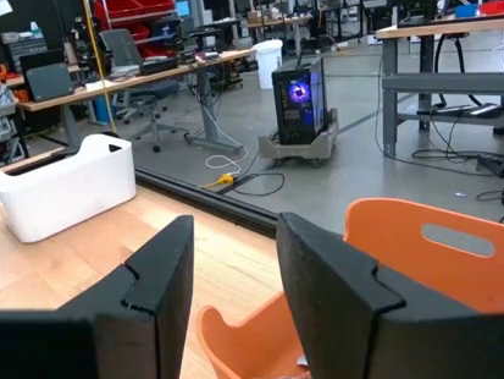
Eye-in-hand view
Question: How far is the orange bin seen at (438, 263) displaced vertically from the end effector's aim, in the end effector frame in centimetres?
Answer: Down by 11.7 cm

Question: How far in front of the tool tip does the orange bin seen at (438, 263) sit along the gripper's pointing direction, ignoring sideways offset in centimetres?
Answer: 15.1 cm

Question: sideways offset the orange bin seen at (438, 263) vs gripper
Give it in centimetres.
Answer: Right by 16.9 cm

